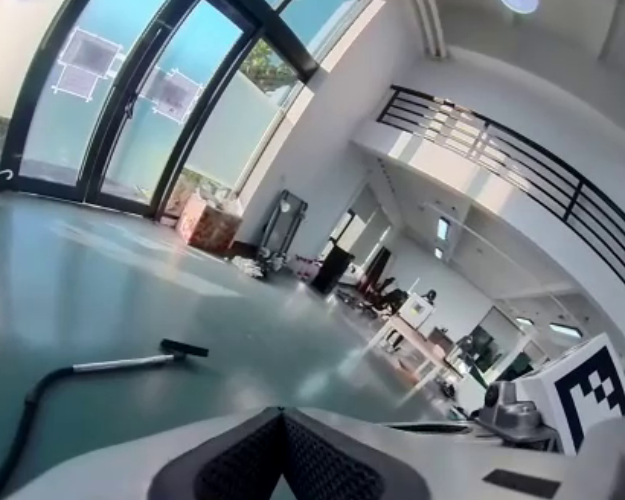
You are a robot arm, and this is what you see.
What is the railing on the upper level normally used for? Keeping people from falling
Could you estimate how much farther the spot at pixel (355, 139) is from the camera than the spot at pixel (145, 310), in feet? That's about 10.1 feet.
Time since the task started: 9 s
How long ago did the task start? The task started 9 seconds ago.
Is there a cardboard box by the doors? Yes, there is a brown box on the floor near the doors.
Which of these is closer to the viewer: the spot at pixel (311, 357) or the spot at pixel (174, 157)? Should be the spot at pixel (311, 357).
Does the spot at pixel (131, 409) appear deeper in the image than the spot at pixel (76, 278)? No
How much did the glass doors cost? I can't tell the price of the glass doors from the photo.
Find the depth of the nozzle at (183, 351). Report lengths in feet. Approximately 3.6 feet.
